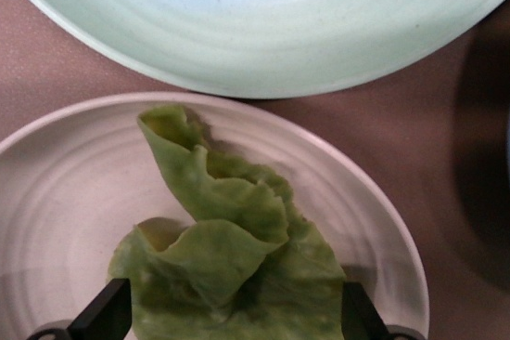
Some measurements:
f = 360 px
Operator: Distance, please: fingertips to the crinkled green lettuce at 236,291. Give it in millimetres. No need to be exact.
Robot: 19 mm.
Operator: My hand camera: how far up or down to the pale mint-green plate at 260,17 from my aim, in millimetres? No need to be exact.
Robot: 116 mm up.
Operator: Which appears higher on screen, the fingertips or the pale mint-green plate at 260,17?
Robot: The pale mint-green plate at 260,17.
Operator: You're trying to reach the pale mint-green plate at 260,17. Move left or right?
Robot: Right.
